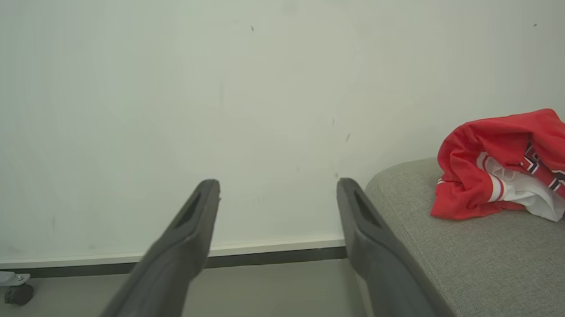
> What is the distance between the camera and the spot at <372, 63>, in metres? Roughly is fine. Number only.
0.59
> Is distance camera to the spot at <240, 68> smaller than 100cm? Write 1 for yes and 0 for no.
1
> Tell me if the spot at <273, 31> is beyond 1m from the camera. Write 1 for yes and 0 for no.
0
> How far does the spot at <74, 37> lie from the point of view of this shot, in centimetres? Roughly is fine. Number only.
61
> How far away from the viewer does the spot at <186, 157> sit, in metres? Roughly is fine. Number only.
0.68
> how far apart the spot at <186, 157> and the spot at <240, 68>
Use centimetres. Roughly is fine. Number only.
24
